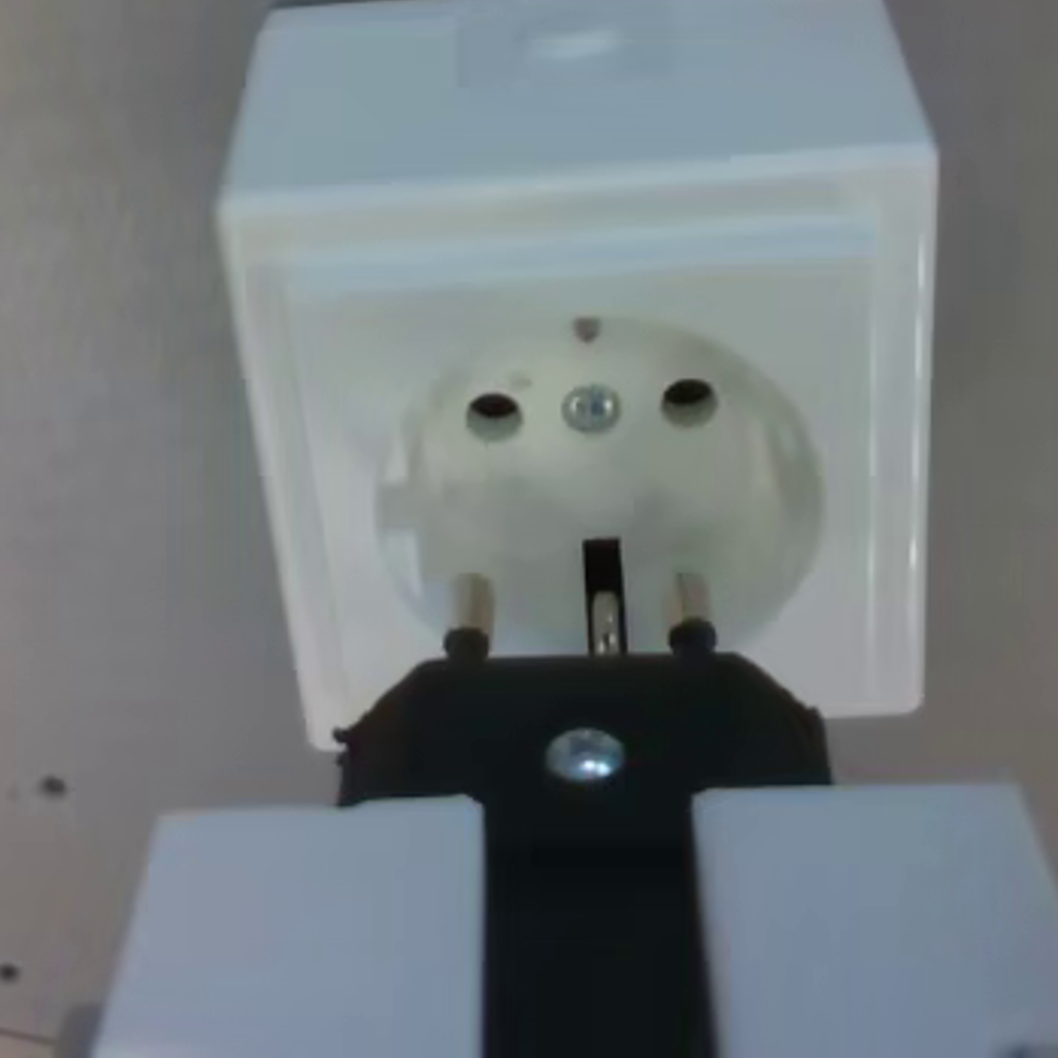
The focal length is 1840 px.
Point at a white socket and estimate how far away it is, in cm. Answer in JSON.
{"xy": [568, 201], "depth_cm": 15.3}
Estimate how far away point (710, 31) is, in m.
0.177
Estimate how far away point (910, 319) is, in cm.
15.6
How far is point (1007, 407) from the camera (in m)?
0.218
